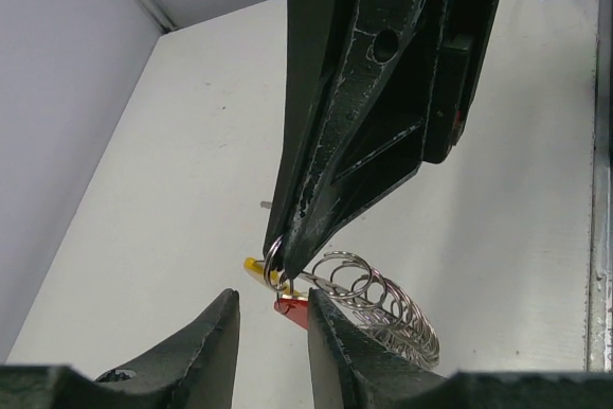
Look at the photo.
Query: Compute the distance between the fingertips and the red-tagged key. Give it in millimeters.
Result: 20
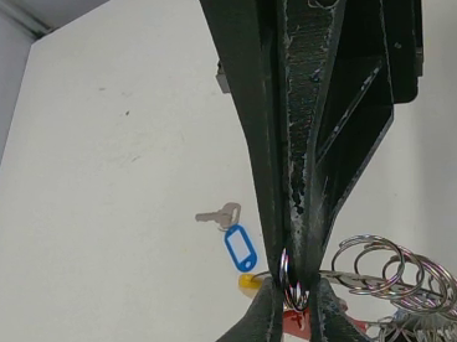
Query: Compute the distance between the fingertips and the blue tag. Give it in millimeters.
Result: 292
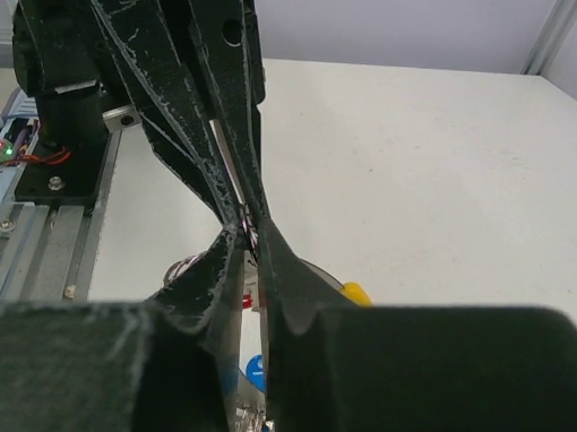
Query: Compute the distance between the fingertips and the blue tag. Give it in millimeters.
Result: 172
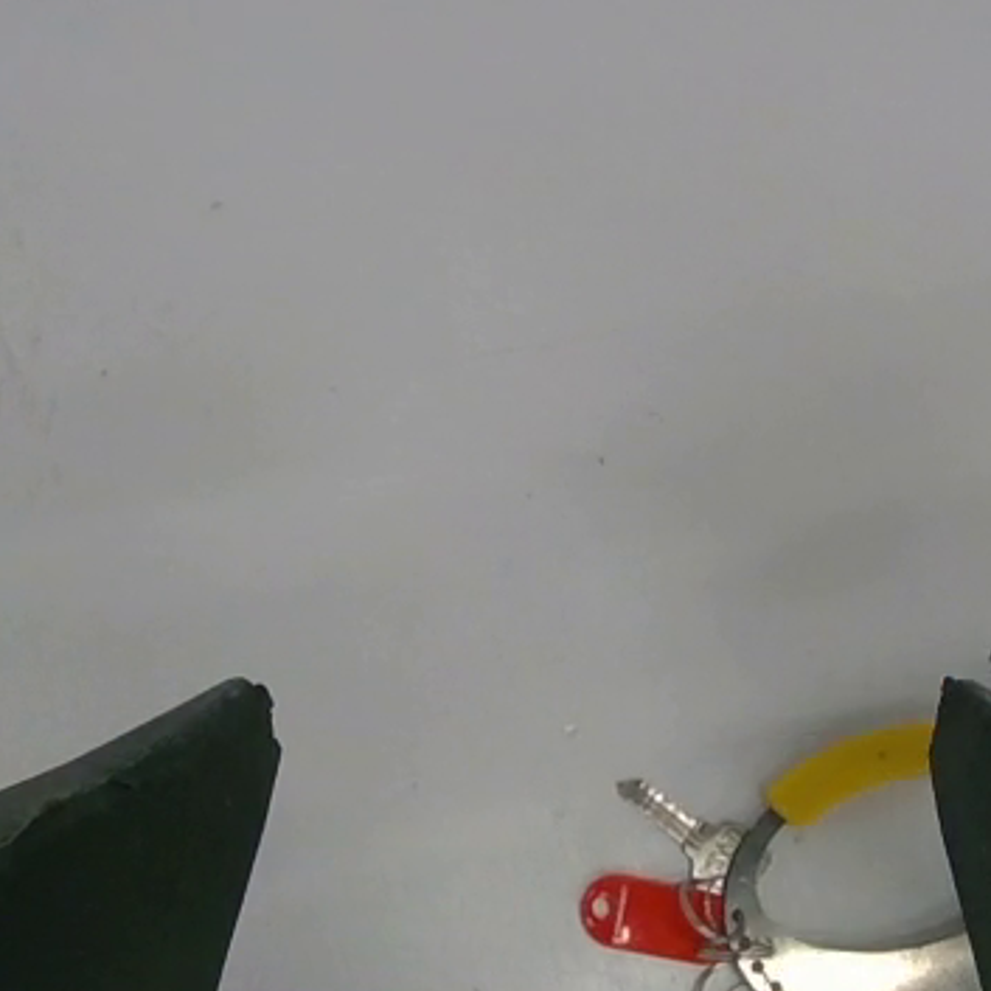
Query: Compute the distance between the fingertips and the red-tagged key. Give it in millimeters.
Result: 209
